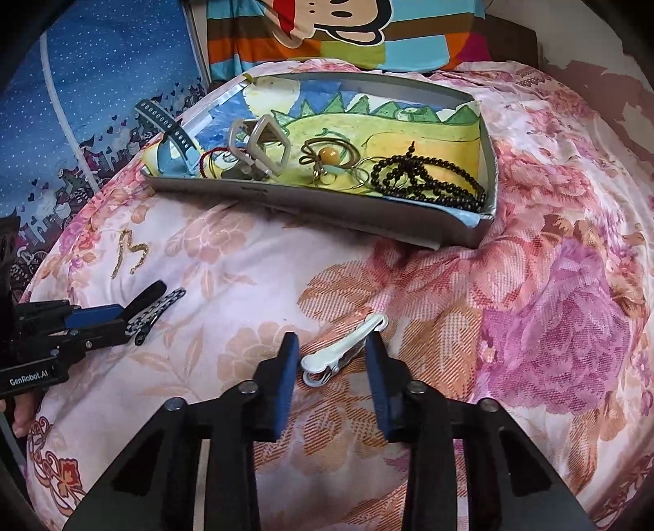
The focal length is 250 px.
Estimate depth: the white hair clip located at 341,353.
113 millimetres.
Estimate depth: the grey tray located at 327,204.
155 millimetres.
Estimate depth: the point at 350,201.
144 millimetres.
Estimate depth: the watch strap located at 167,122.
164 millimetres.
Estimate depth: the point at 128,289.
157 millimetres.
Estimate depth: the point at 187,160.
197 millimetres.
Depth check: is the point at 312,459 in front of the point at 332,370 from the camera's point of view?
Yes.
